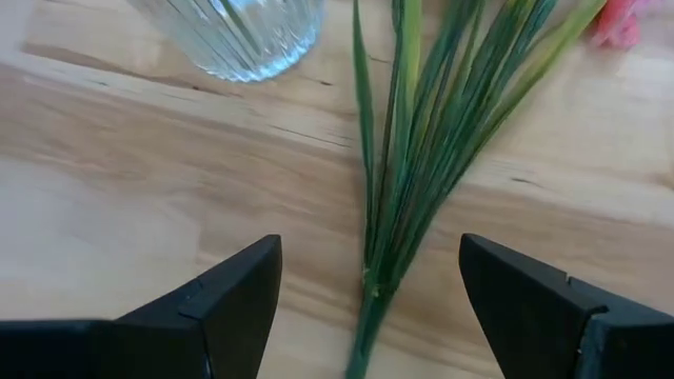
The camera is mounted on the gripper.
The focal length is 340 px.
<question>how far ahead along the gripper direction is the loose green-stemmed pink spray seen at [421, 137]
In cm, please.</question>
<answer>About 2.5 cm.</answer>
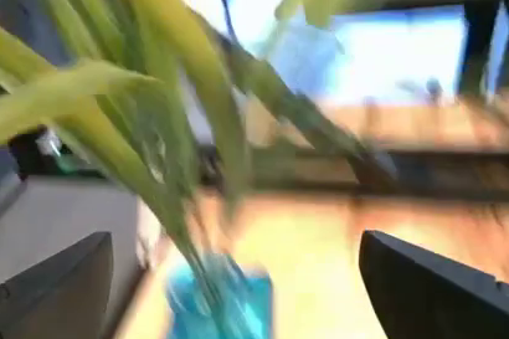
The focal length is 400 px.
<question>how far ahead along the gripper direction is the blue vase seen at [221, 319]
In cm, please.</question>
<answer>About 9.5 cm.</answer>
